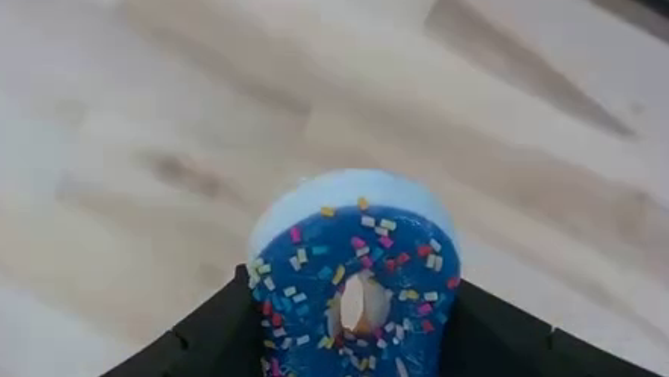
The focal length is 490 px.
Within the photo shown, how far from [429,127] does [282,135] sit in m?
0.061

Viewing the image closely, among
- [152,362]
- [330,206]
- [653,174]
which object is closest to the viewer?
[152,362]

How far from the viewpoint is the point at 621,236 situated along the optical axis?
225 millimetres

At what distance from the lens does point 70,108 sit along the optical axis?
0.197 meters

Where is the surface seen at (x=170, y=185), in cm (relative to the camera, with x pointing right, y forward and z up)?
(-7.0, 20.5, 0.1)

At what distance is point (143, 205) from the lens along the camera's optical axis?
20.6 cm

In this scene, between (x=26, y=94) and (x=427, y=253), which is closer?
(x=427, y=253)

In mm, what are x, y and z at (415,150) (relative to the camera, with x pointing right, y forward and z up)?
(34, 211, 16)

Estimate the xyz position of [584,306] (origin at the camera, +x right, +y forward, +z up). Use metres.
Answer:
(0.113, 0.229, -0.054)

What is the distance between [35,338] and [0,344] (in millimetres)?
17

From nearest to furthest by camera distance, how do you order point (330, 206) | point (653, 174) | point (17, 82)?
point (330, 206)
point (17, 82)
point (653, 174)

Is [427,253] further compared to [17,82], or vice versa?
[17,82]

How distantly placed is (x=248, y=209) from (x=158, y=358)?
147mm

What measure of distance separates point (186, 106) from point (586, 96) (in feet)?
0.545

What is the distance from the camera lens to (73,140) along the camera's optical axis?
19.9 centimetres

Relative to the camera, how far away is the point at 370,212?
0.273ft

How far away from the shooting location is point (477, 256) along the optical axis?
0.725ft

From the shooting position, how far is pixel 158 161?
0.203 metres

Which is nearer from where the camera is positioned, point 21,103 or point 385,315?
point 385,315

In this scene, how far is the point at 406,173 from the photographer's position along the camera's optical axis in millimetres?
213

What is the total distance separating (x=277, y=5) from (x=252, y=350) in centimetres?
15.3

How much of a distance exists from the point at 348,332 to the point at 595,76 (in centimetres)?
17.4

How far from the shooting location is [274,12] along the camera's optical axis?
198mm
